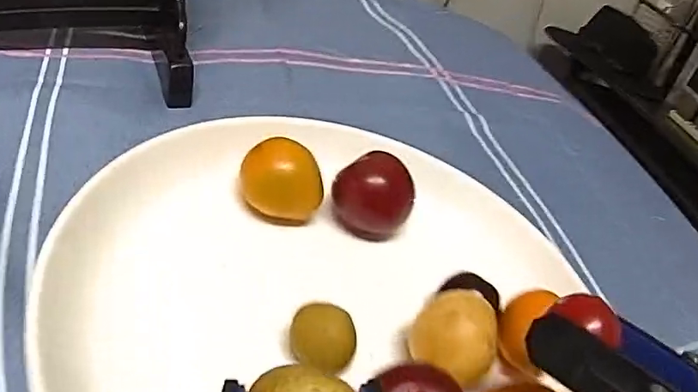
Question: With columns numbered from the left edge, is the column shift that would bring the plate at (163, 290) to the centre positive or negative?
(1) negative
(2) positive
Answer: (2) positive

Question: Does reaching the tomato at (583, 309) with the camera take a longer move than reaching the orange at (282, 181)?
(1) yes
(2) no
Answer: (2) no

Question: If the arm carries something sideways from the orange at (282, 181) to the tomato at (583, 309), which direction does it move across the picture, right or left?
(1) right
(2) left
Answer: (1) right

